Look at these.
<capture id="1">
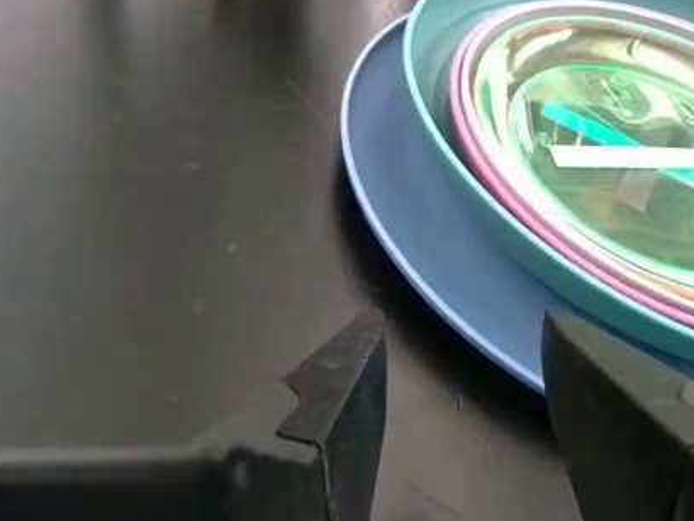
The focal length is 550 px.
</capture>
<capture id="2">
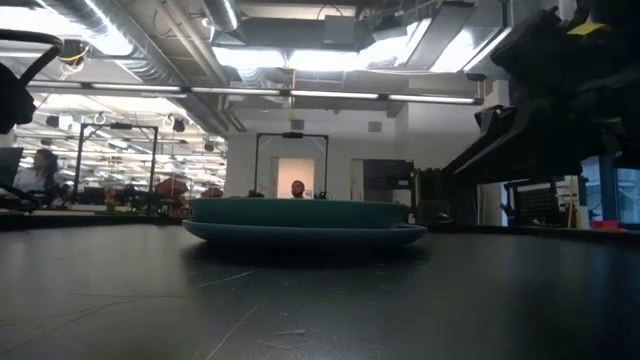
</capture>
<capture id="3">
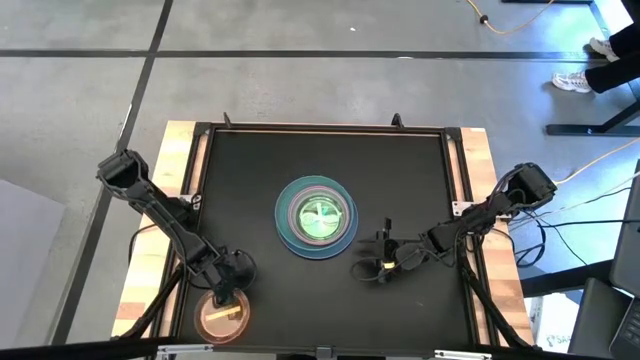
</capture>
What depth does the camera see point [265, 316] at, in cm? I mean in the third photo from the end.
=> 18.7
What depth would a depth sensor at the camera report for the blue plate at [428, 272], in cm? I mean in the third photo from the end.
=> 19.2
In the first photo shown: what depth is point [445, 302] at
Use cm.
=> 18.3
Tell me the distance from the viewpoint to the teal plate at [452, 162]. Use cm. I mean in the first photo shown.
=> 19.0
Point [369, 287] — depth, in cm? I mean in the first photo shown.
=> 19.7
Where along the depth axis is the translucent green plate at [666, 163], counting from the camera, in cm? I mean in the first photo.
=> 22.3
